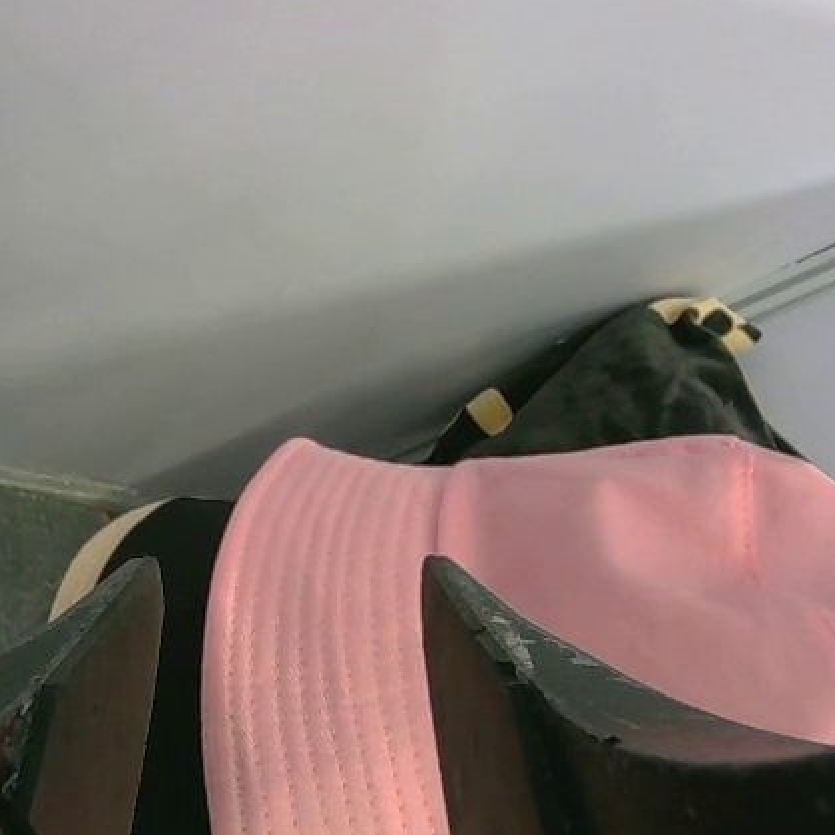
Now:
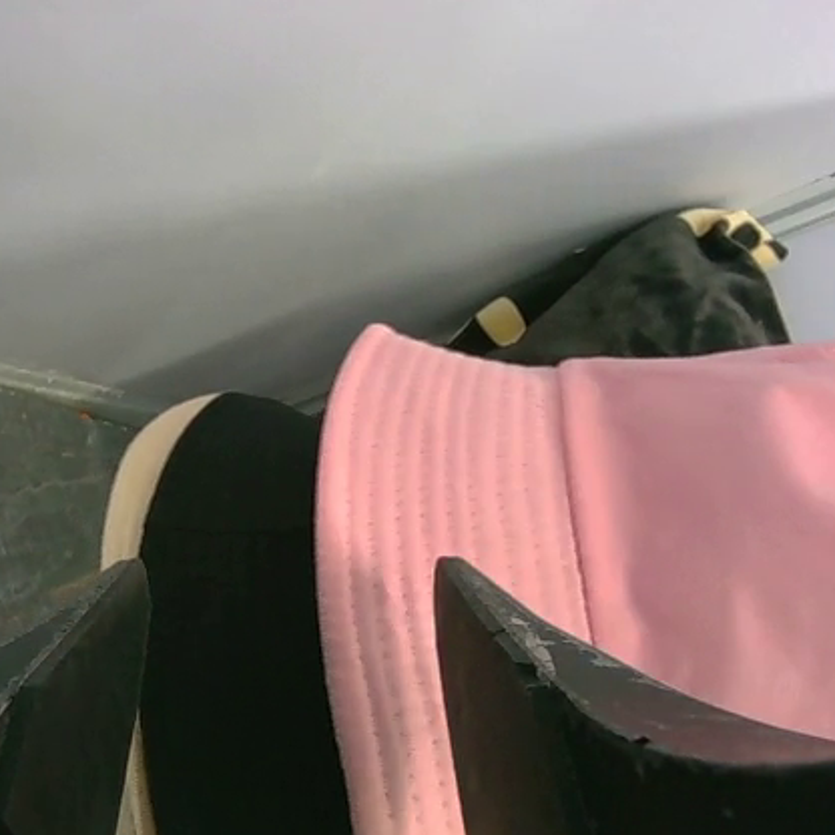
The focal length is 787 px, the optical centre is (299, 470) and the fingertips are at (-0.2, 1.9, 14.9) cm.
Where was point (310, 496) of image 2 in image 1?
[206, 587]
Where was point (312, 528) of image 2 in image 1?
[204, 614]
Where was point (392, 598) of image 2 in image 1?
[266, 667]
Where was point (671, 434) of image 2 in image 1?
[516, 526]
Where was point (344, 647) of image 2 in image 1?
[221, 707]
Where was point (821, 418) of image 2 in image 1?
[640, 507]
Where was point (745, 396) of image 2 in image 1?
[577, 491]
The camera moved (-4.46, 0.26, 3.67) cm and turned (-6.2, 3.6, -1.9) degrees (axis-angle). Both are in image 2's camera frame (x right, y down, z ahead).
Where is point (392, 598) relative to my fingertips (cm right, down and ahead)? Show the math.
Same point in image 1: (266, 667)
Lens distortion: small
With the camera's turn undone = (266, 667) rotated by (6.2, -3.6, 1.9) degrees = (212, 577)
Disparity in x = 212 - 392 = -180 px
Pixels from centre = 212 - 299 = -87 px
Depth = (focal length * move right - pixels from centre * move ahead) / disparity = (787 * (-4.46) - (-87) * 3.67) / (-180) = (-3510.02 - (-319.29)) / (-180) = -3190.73 / (-180) = 17.7 cm
Right of the camera = (x - centre x) * depth / focal length = (392 - 299) * 17.7 / 787 = 2.1 cm
Down from the camera = (y - centre y) * depth / focal length = (598 - 470) * 17.7 / 787 = 2.9 cm
Offset = (right, down, depth) - fingertips = (2.1, 2.9, 17.7) - (-0.2, 1.9, 14.9) = (2.3, 1.0, 2.8) cm
Between the fingers? no
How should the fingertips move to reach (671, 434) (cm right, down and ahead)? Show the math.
Same point in image 1: (516, 526)
Lens distortion: small
With the camera's turn undone = (516, 526) rotated by (6.2, -3.6, 1.9) degrees = (463, 447)
Disparity in x = 463 - 671 = -208 px
Pixels from centre = 463 - 299 = 164 px
Depth = (focal length * move right - pixels from centre * move ahead) / disparity = (787 * (-4.46) - 164 * 3.67) / (-208) = (-3510.02 - 601.88) / (-208) = -4111.9 / (-208) = 19.8 cm
Right of the camera = (x - centre x) * depth / focal length = (671 - 299) * 19.8 / 787 = 9.4 cm
Down from the camera = (y - centre y) * depth / focal length = (434 - 470) * 19.8 / 787 = -0.9 cm
Offset = (right, down, depth) - fingertips = (9.4, -0.9, 19.8) - (-0.2, 1.9, 14.9) = (9.6, -2.8, 4.9) cm
Between the fingers? no
